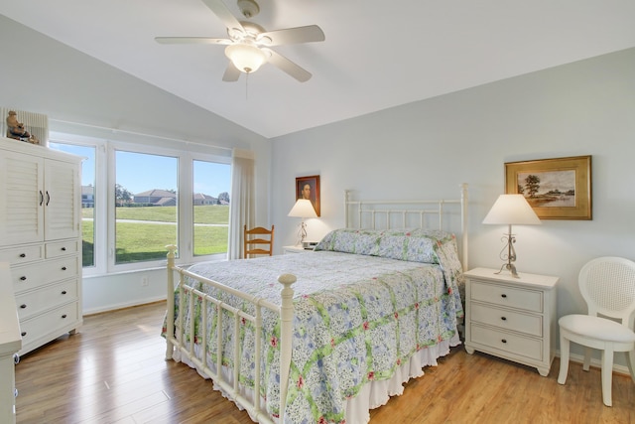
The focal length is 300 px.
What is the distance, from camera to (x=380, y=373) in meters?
1.80

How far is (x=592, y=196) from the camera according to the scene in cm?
237

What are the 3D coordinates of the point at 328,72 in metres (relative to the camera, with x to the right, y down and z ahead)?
(0.12, -1.42, 3.10)

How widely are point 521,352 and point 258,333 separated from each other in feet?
6.78

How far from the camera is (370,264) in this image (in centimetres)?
255

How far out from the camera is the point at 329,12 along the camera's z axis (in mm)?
2273

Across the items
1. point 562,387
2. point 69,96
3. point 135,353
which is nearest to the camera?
point 562,387

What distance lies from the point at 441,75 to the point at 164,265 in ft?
13.1

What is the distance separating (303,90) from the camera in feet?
11.6

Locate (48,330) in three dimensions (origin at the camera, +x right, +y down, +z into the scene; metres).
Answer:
(-2.35, 1.03, 2.64)

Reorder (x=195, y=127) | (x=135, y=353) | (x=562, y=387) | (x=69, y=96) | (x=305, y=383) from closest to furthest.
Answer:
(x=305, y=383), (x=562, y=387), (x=135, y=353), (x=69, y=96), (x=195, y=127)

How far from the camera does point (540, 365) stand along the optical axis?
2.24 m

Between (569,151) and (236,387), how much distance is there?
3021 mm

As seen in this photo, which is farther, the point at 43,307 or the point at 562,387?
the point at 43,307

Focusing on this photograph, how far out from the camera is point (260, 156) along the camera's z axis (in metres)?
5.03

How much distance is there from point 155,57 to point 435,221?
349 cm

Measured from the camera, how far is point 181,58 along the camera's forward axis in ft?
10.5

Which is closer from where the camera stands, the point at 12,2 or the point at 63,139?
the point at 12,2

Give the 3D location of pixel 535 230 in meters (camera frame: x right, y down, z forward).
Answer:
(1.90, 0.16, 2.64)

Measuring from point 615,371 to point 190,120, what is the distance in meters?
5.09

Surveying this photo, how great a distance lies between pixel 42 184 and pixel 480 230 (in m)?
3.99

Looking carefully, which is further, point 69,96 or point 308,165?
point 308,165

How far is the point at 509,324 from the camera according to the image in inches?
93.4
